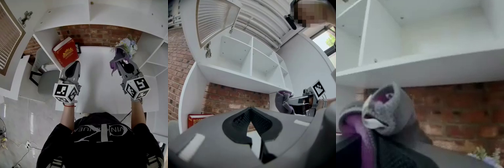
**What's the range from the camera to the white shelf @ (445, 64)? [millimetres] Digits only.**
230

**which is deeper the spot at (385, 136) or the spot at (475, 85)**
spot at (475, 85)

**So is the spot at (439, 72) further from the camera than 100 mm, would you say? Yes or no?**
Yes.

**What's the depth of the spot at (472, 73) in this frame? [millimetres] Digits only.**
297

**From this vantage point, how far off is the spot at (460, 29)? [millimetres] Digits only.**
449

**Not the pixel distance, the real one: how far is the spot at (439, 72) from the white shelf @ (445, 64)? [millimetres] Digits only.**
51

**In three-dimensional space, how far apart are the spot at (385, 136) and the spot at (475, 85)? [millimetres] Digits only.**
440

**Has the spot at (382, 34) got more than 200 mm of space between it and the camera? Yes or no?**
Yes.

